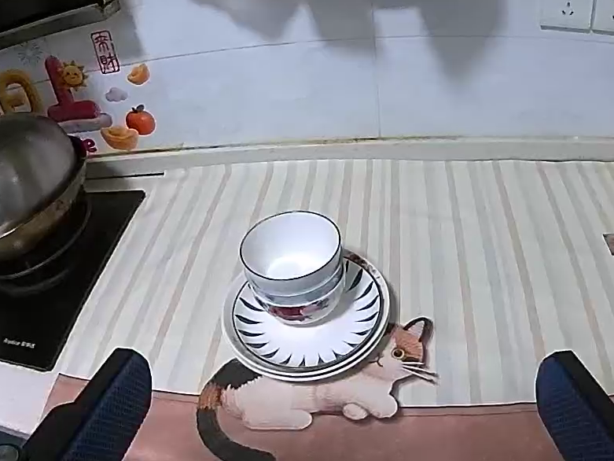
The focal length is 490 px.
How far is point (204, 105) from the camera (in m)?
0.817
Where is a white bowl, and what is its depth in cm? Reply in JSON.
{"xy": [290, 255], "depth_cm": 58.5}
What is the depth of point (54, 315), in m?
0.629
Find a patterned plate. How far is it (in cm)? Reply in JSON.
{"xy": [281, 351], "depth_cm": 54.2}
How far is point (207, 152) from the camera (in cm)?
87.3
